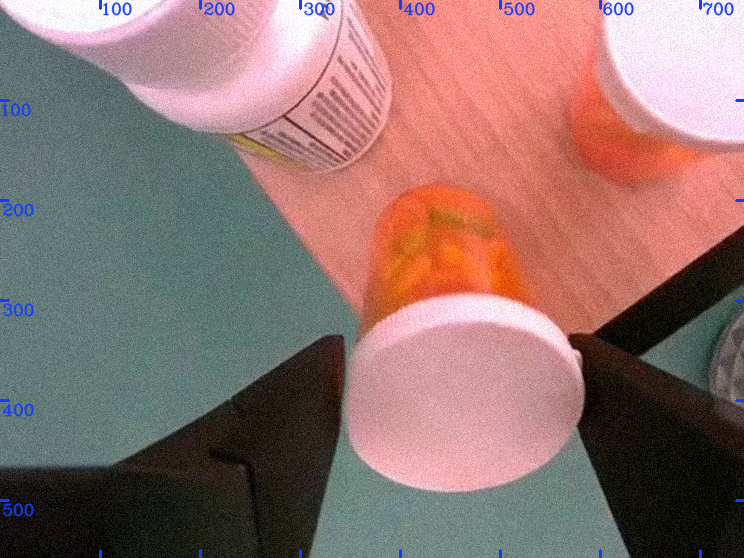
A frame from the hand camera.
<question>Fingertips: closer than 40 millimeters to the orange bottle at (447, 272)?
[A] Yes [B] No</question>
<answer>A</answer>
